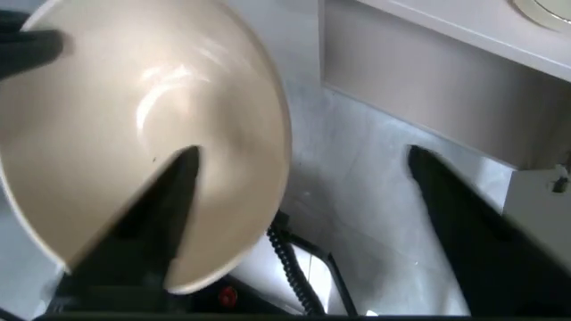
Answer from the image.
Input: Give the 3D distance separating the spot at pixel [399, 216] and the spot at pixel [372, 225]. [millimetres] Leave out the unit.
Output: 61
Input: How far off is the spot at pixel [301, 215] from the spot at pixel [363, 151] in millimetres? Leave out the unit.
Output: 208
Input: What distance is the spot at pixel [372, 225] from the camera at in millimetres? Leave out the unit.
Output: 652
Input: What's the camera depth reading for the spot at pixel [302, 108] in millimetres? Leave out the unit.
Output: 694
